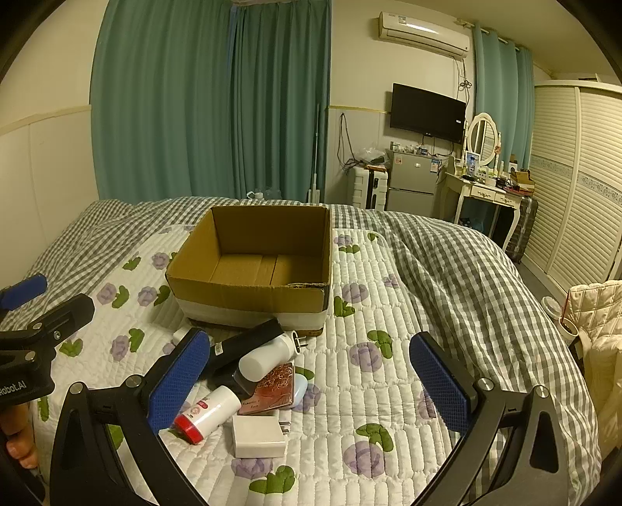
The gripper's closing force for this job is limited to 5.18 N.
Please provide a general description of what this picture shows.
The picture shows a bedroom in which an open cardboard box and a pile of small items rest on a bed, with black and blue gripper jaws in the foreground and curtains, a television and a dressing table in the background.
Which one is less deep in the scene, the white square charger at [259, 436] or pixel [119, 180]?
The white square charger at [259, 436].
Guess how far the glossy reddish-brown card at [272, 389] is from the lens. [millimeters]
244 millimetres.
Tell me the distance from the viewpoint to pixel [375, 91]. [millimeters]
1696 millimetres.
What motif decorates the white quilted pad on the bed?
It is decorated with purple flowers and green leaves.
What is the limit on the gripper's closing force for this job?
The closing force is limited to 5.18 N.
Can you tell how far pixel [460, 97] is from the camera, in millimeters?
1543 millimetres.
